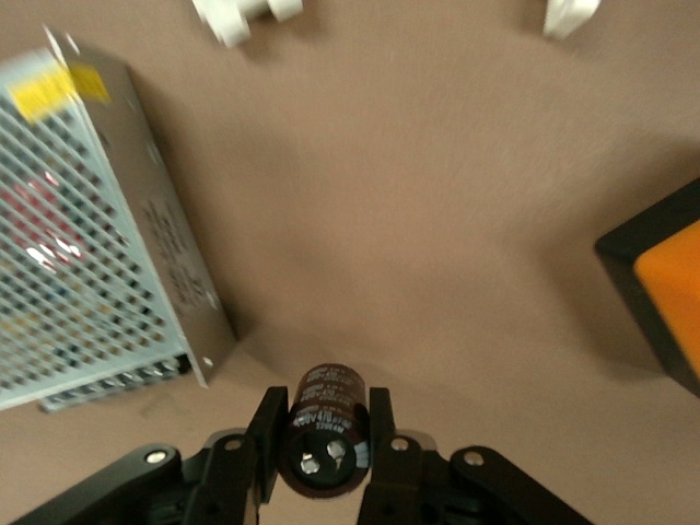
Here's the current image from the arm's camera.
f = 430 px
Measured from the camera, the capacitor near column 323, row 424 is 126 millimetres away.
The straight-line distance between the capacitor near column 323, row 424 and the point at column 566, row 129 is 138 millimetres.
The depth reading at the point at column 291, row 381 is 191 millimetres.
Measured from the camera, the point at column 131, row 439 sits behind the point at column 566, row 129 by 45 millimetres.
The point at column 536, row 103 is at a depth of 158 millimetres.
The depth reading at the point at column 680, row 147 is 158 millimetres.
